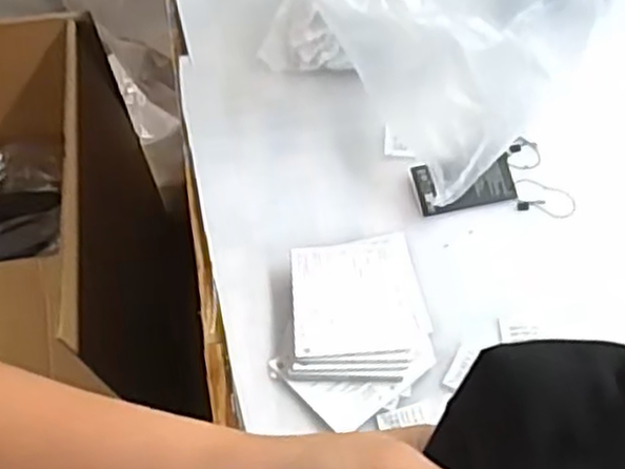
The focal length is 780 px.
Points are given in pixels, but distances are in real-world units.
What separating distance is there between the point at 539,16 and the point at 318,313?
319mm

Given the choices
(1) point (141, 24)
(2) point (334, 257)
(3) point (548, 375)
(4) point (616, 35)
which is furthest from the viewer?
(1) point (141, 24)

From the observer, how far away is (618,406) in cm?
24.8

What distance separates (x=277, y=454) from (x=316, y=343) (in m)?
0.286

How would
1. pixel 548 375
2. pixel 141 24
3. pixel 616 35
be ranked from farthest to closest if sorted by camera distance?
pixel 141 24, pixel 616 35, pixel 548 375

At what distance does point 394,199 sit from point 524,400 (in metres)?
0.449

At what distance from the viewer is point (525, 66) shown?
646 millimetres

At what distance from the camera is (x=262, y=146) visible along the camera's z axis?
74.0 centimetres

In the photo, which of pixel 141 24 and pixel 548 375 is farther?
pixel 141 24

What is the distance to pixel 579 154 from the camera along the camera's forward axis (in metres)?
0.725

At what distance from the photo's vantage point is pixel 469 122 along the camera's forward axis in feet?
2.082

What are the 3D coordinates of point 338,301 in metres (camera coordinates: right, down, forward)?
(0.021, 0.053, 0.609)

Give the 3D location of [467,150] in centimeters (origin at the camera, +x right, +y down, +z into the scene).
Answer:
(13.0, -6.9, 64.5)

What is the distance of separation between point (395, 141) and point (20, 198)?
2.378ft

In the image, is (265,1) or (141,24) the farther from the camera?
(141,24)

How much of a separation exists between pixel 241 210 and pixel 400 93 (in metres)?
0.177

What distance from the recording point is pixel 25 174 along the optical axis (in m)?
1.267

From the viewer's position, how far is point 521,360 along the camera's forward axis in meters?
0.276

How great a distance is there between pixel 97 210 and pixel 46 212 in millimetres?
84

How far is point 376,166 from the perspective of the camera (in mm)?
727

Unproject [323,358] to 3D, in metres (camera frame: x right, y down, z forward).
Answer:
(0.009, 0.095, 0.587)

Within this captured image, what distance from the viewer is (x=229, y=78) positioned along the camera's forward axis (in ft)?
2.597

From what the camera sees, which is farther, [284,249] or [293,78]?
[293,78]
